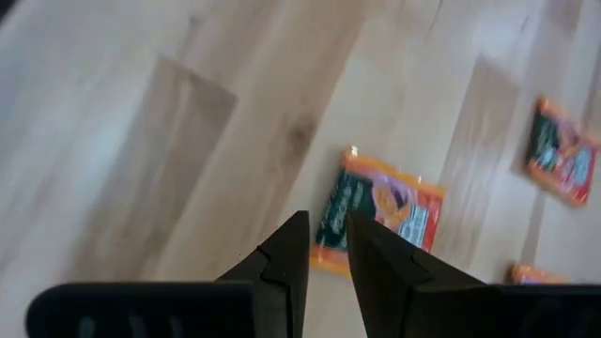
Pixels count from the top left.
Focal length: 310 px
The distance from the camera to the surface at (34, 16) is 12 centimetres.
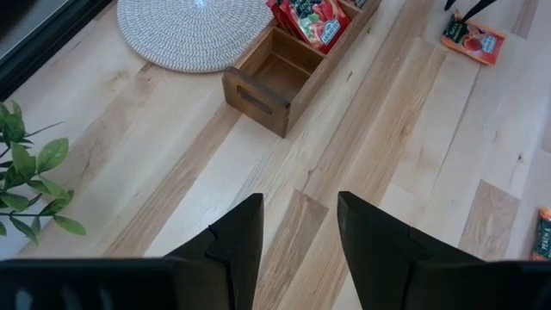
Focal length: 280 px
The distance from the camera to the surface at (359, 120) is 32 centimetres.
